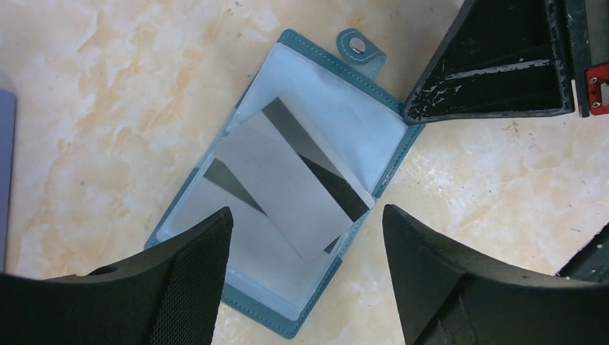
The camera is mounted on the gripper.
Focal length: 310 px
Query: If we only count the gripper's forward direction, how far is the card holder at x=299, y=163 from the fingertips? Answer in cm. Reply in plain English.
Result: The card holder at x=299, y=163 lies ahead of the gripper tips, along the gripper axis, by 4.2 centimeters.
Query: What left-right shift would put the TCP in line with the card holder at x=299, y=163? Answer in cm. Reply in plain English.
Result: The sideways correction needed to align the end effector with the card holder at x=299, y=163 is 0.6 centimeters left.
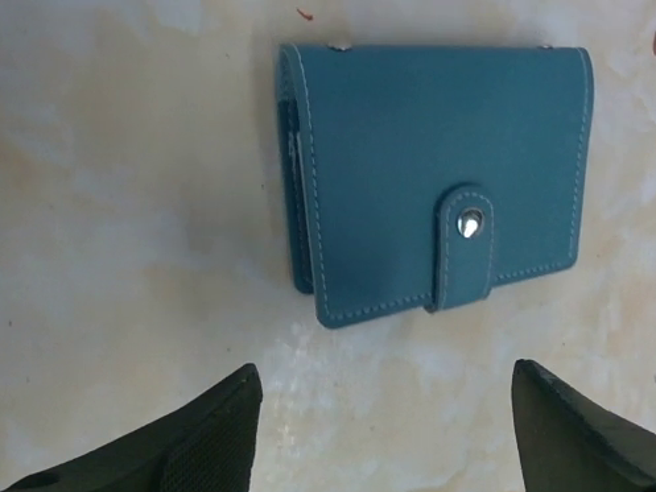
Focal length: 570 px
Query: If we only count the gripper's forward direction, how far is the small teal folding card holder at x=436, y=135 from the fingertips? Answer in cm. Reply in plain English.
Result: The small teal folding card holder lies ahead of the gripper tips, along the gripper axis, by 6.6 centimeters.
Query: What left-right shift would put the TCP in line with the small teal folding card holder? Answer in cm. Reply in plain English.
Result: The sideways correction needed to align the end effector with the small teal folding card holder is 1.4 centimeters right.
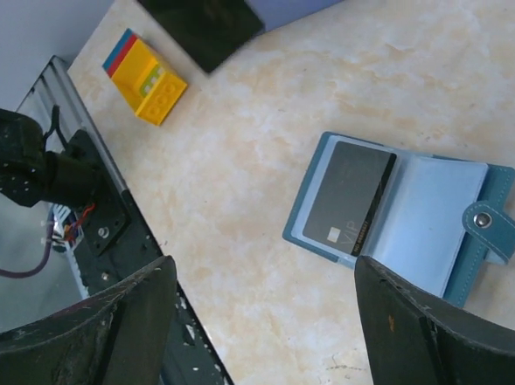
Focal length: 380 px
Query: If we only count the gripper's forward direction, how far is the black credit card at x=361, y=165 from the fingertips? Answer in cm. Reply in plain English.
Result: The black credit card at x=361, y=165 lies ahead of the gripper tips, along the gripper axis, by 14.4 centimeters.
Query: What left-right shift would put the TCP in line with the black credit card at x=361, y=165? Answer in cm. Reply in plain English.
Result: The sideways correction needed to align the end effector with the black credit card at x=361, y=165 is 7.3 centimeters right.
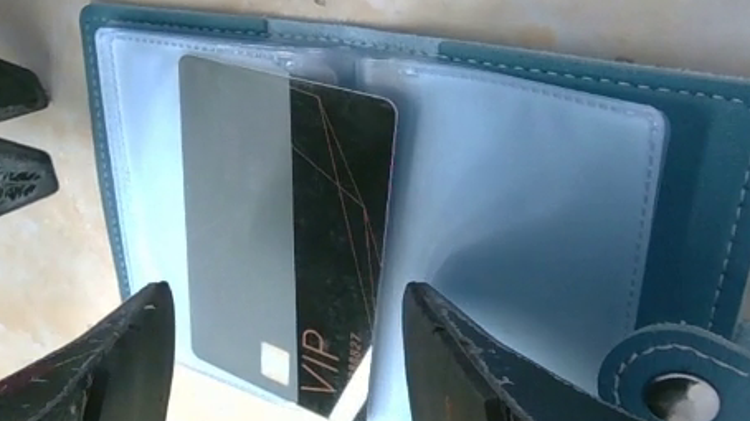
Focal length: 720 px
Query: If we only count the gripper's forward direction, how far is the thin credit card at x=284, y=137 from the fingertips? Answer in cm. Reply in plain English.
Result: The thin credit card lies ahead of the gripper tips, along the gripper axis, by 2.7 centimeters.
